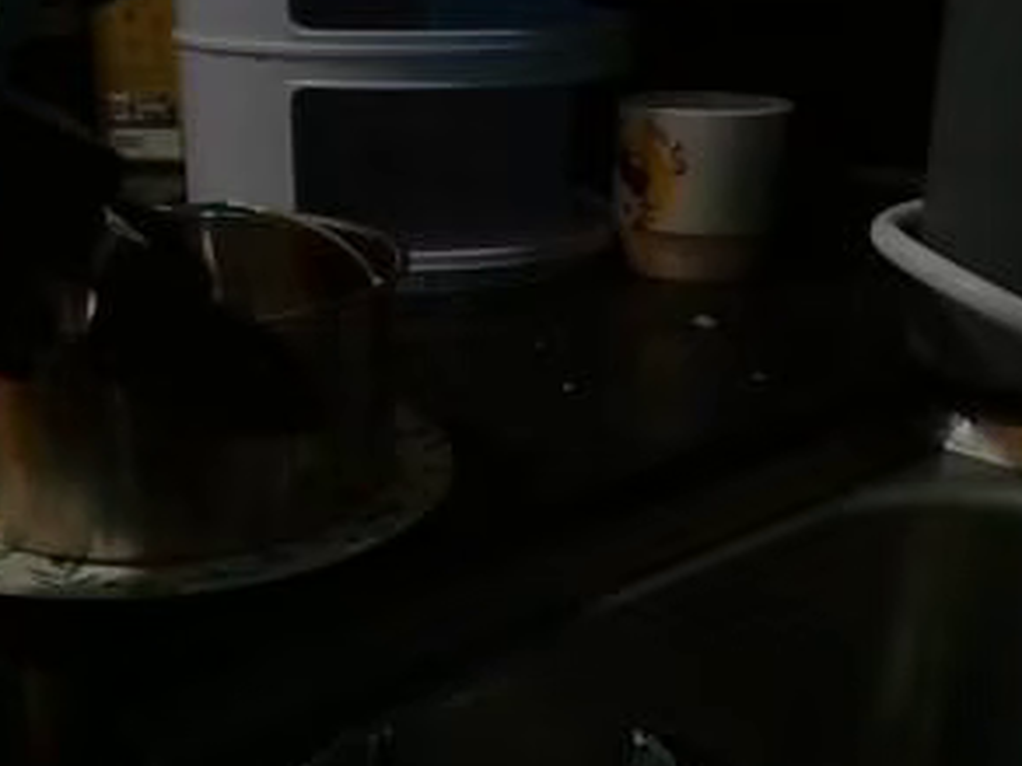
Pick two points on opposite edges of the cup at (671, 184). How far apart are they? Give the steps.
Actual size ~ 7.5 cm
Opposite edges: (616, 181), (770, 190)
Size in pixels = sqrt((770 - 616)**2 + (190 - 181)**2) = 154 px
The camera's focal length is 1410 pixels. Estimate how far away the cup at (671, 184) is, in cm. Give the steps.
Depth = focal length * actual size / size in pixels = 1410 * 7.5 / 154 = 68.7 cm
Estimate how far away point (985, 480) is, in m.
0.55
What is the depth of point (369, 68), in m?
0.64
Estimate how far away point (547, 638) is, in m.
0.45
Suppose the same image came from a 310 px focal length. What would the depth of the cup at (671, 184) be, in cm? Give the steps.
Depth = focal length * actual size / size in pixels = 310 * 7.5 / 154 = 15.1 cm
